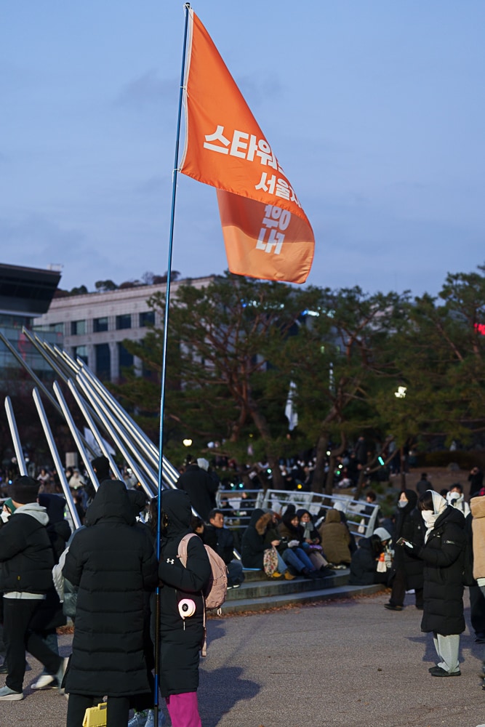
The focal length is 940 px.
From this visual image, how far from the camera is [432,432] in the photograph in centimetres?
2970

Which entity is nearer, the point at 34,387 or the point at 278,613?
the point at 278,613

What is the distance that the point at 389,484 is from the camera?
34.5m

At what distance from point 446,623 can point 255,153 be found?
13.7ft

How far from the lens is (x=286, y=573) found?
46.3 feet

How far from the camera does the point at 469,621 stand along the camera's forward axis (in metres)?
11.5

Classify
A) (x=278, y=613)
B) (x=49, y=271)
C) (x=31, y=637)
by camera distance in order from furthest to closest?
(x=49, y=271)
(x=278, y=613)
(x=31, y=637)

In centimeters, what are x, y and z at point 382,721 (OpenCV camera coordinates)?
(95, 242, 636)

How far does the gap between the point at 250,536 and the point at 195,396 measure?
1720 centimetres

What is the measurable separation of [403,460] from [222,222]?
903 inches

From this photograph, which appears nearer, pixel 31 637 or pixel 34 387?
pixel 31 637

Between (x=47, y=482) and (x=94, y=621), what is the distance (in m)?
22.5

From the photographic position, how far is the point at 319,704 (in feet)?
22.6

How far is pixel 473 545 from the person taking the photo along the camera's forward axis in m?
7.87

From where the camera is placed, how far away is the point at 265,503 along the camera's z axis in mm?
21234

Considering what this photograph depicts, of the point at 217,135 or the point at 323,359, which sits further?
the point at 323,359

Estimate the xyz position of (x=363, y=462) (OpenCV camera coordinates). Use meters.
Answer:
(4.45, 3.66, 34.72)

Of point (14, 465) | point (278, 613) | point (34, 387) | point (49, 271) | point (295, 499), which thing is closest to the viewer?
point (278, 613)

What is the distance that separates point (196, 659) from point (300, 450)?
2715 cm

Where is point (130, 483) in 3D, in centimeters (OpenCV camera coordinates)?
(-222, 238, 1864)

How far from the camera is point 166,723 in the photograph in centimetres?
654

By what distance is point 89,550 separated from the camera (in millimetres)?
4992

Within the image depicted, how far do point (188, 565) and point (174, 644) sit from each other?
452 mm
